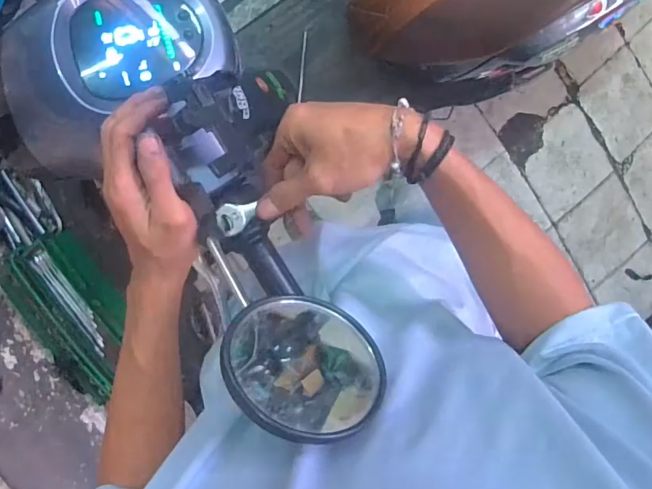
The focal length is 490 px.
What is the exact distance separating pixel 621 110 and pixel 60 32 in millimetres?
1615

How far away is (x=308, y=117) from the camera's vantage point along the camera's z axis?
371mm

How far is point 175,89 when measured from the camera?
33.8 cm

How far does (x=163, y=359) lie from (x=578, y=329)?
35.6 centimetres

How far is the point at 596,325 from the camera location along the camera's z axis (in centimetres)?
35.9

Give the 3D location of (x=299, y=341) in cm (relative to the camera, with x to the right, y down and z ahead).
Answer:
(-1.6, 6.2, 30.9)

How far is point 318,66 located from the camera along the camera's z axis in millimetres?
1126

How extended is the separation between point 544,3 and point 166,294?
975mm

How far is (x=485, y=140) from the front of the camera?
56.44 inches

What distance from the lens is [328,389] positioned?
0.289m

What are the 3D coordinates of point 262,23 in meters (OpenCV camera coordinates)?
(-0.145, -0.529, 1.083)

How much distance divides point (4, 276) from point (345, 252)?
4.861 ft

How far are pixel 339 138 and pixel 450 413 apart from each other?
21.5cm

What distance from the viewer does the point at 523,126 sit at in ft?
4.756

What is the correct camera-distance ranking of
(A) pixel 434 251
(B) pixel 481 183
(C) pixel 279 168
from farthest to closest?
(A) pixel 434 251, (C) pixel 279 168, (B) pixel 481 183

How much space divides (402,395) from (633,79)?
1558mm

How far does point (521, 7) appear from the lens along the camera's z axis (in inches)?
36.01

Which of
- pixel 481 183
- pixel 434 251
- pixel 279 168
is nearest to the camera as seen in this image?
pixel 481 183

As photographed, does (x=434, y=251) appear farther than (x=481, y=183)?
Yes

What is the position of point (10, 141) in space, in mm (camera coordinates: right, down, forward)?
(-1199, -359, 1550)

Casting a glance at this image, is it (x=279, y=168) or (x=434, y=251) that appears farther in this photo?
(x=434, y=251)

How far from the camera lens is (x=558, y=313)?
0.375m
